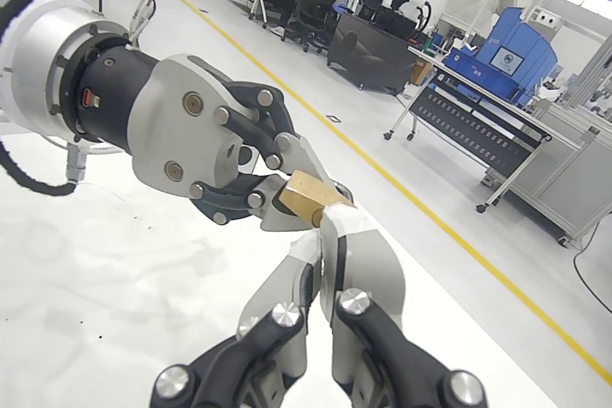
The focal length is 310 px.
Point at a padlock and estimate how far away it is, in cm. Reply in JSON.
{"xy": [305, 194], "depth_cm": 15.1}
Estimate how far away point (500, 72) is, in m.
2.17
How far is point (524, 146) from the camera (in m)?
2.13
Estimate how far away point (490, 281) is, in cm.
172.9
